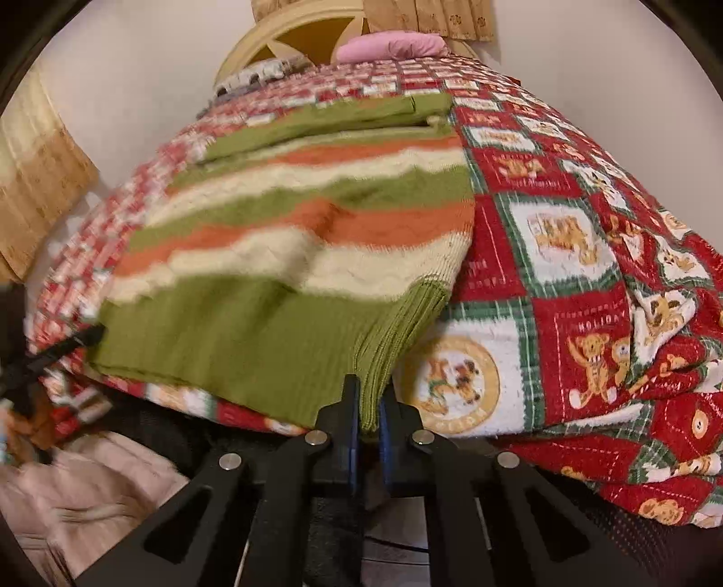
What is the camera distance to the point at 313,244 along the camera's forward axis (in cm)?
18.7

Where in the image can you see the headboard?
(289, 40)

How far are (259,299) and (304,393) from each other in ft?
0.220

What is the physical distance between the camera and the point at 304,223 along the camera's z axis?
0.191m

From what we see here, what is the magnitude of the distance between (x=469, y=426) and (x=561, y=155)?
1.036 ft

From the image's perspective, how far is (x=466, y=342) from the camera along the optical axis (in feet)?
0.468

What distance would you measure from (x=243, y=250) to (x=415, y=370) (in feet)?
0.505

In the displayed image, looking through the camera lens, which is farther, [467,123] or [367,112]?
[367,112]

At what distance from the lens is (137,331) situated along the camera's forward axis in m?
0.187

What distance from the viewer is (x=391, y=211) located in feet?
0.662

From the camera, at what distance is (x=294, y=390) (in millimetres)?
139

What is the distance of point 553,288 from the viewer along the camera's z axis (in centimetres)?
14.3

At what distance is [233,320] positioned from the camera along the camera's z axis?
16.1 cm

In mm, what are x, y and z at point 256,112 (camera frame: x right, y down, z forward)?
(-306, -564, 599)

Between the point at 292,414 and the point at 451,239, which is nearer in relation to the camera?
the point at 292,414

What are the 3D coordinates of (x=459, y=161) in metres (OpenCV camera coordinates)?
(0.089, -0.139, 0.222)

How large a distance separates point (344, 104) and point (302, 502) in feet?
1.883

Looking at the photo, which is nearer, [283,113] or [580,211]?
[580,211]
